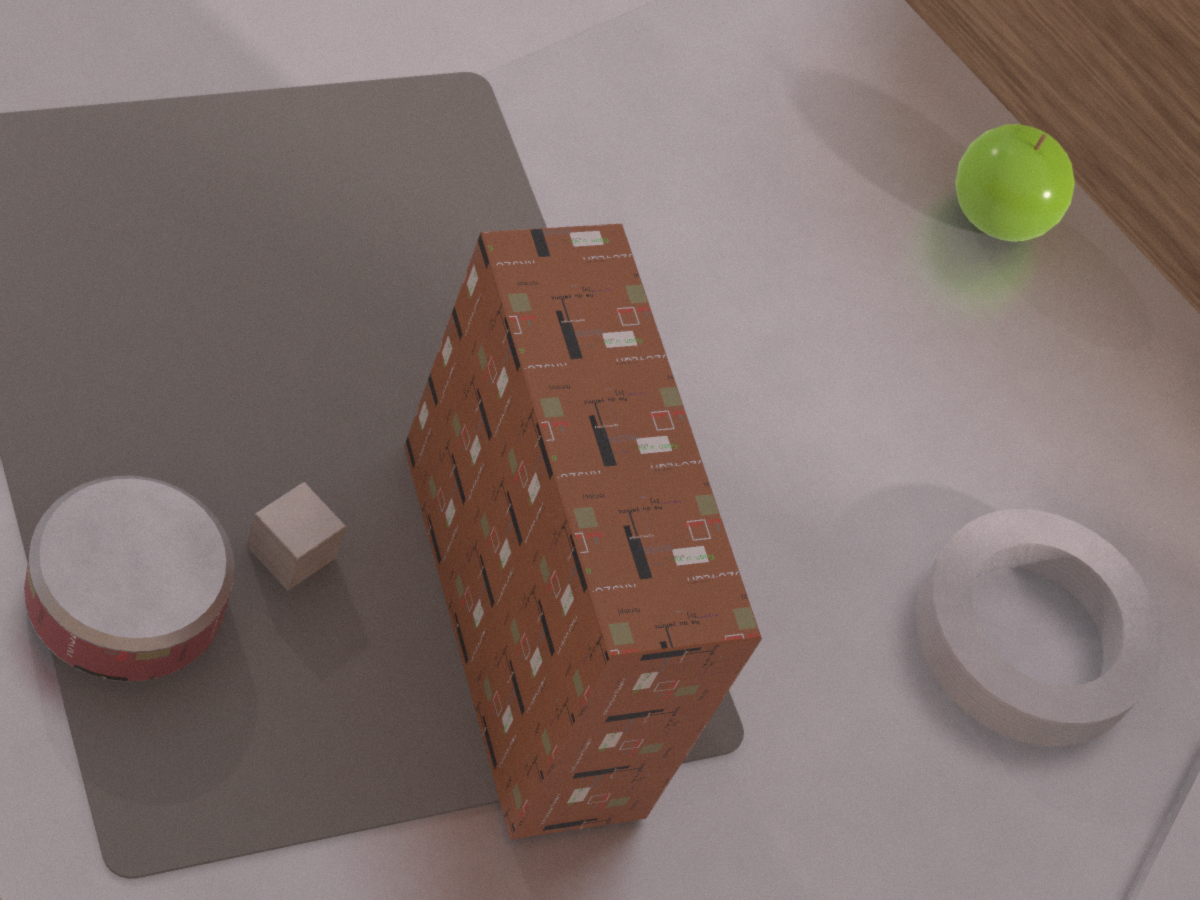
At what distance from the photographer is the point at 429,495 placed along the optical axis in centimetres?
112.0

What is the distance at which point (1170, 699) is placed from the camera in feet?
3.902

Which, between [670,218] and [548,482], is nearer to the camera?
[548,482]

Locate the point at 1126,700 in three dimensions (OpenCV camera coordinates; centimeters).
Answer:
(24.2, 11.5, 115.2)

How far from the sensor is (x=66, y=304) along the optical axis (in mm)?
1146

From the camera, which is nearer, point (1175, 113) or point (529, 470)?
point (529, 470)

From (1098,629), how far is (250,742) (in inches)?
16.33

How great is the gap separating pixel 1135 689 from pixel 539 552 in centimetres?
32.7

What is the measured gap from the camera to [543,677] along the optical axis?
0.998 metres

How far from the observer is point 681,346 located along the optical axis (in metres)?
1.229

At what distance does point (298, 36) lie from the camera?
212.2cm

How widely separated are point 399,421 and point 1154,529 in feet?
1.251

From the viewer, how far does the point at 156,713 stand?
104.7 cm

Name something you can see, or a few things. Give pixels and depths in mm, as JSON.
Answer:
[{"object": "can", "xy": [128, 578], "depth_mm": 1038}]

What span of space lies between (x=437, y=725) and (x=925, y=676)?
0.236 meters

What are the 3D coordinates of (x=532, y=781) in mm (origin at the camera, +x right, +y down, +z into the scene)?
(-28, 135, 1022)

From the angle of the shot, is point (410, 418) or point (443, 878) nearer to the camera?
point (443, 878)

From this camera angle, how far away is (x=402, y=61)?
7.013ft
